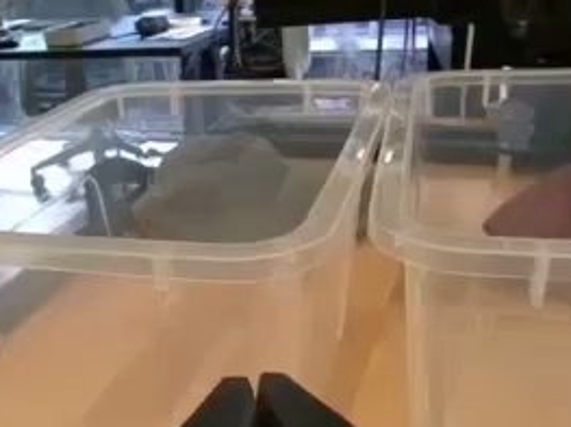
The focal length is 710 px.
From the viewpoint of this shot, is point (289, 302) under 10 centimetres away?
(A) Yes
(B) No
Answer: B
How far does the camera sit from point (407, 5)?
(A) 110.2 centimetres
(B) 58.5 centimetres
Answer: A
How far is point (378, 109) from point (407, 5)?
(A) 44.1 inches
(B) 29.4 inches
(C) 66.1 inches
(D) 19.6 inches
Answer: B
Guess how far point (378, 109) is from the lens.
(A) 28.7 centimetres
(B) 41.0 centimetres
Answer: B
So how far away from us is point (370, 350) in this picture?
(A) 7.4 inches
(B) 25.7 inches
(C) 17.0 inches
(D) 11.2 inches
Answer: C
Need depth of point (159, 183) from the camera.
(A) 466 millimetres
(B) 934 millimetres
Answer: A
